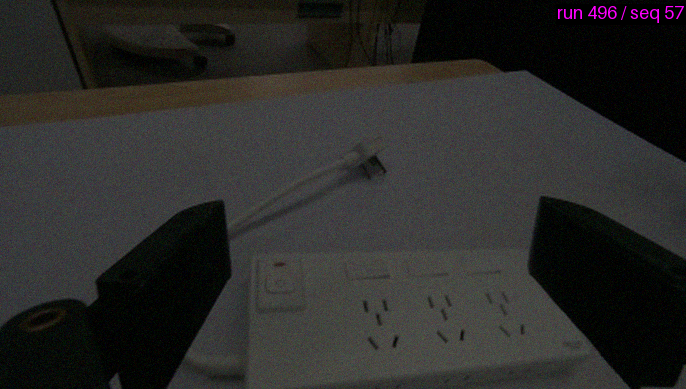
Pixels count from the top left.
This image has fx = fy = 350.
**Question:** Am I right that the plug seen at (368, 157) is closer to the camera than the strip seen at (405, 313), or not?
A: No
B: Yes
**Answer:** A: No

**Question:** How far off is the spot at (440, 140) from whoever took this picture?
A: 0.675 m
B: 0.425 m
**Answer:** B: 0.425 m

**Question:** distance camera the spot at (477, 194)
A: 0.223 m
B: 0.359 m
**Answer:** B: 0.359 m

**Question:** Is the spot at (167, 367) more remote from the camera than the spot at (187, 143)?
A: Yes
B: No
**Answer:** B: No

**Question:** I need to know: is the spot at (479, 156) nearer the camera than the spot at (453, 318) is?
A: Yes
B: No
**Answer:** B: No

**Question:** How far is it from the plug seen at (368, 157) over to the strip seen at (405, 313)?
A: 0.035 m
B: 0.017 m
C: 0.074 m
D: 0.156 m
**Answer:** D: 0.156 m

